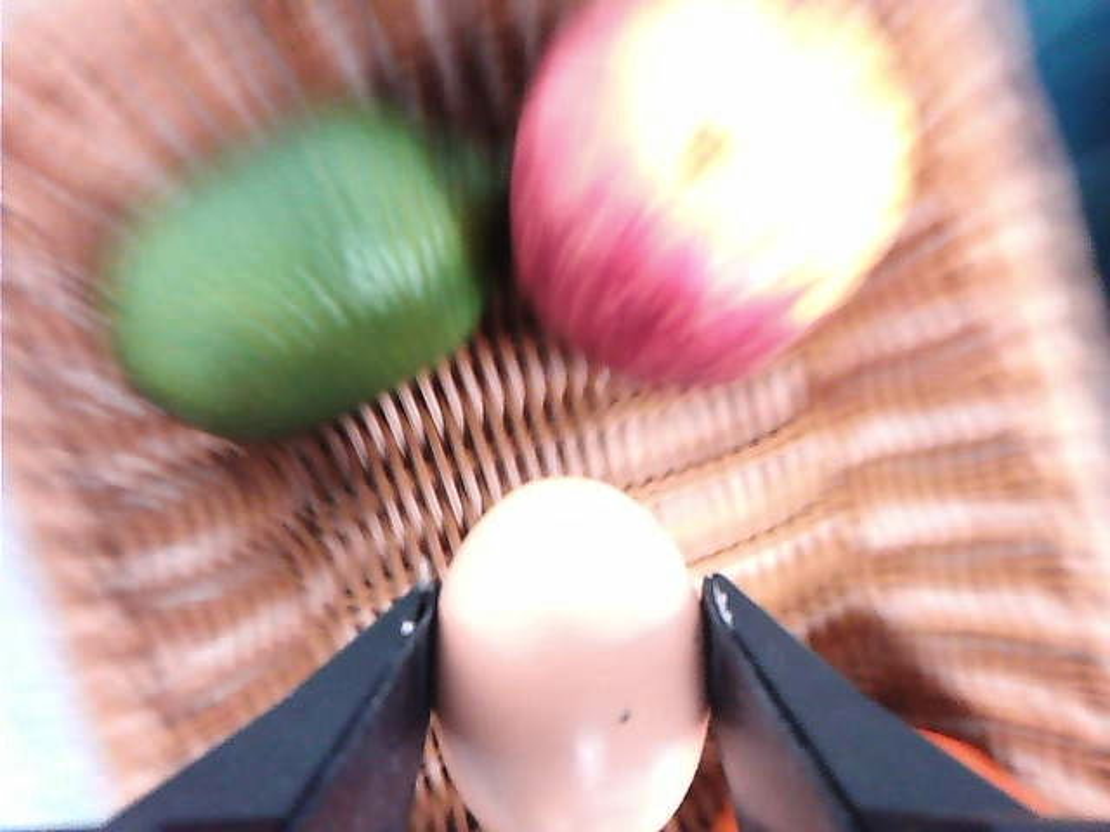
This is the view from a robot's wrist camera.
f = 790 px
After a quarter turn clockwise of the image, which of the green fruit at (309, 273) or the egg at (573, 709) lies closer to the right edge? The green fruit
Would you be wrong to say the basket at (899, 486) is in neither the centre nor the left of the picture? No
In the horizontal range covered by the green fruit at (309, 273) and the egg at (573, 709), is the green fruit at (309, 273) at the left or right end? Left
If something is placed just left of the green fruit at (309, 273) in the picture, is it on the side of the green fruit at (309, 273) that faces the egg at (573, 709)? No
